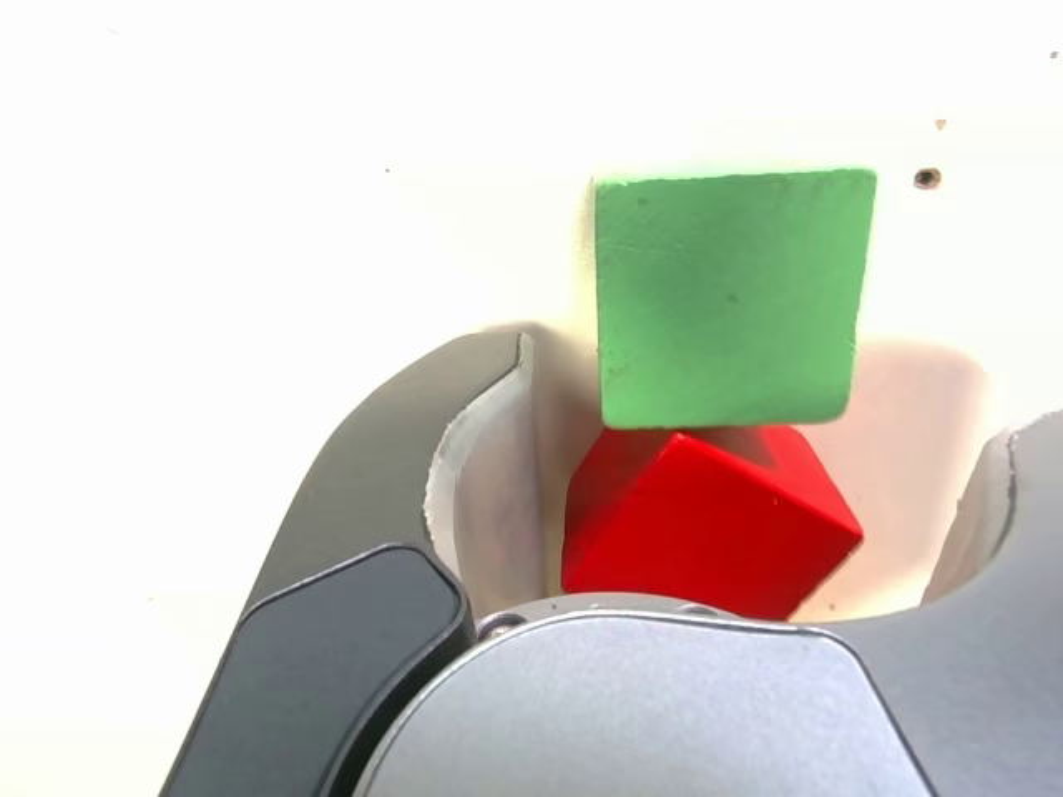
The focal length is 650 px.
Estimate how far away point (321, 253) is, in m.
0.144
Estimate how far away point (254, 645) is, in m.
0.066
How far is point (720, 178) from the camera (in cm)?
9.1
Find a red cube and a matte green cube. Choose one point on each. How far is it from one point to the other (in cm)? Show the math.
Red cube: at (724, 518), depth ~ 11.2 cm
Matte green cube: at (733, 274), depth ~ 9.6 cm
Difference across the image ~ 3.9 cm
Depth difference = 11.2 - 9.6 = 1.6 cm
Straight-line distance = sqrt(difference across the image**2 + depth difference**2) = sqrt(3.9**2 + 1.6**2) = 4.2 cm
